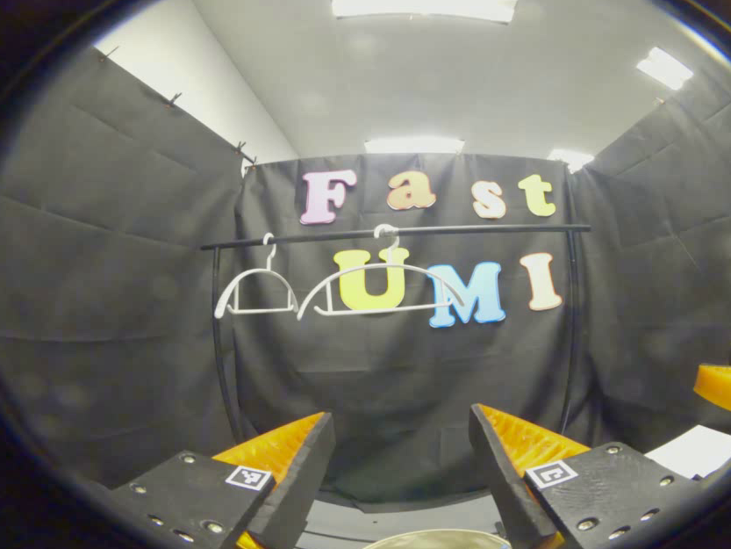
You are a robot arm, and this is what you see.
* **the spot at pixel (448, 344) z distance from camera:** 41.8 in
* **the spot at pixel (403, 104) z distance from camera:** 88.3 in
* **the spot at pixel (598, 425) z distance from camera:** 27.5 in
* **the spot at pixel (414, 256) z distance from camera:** 46.7 in
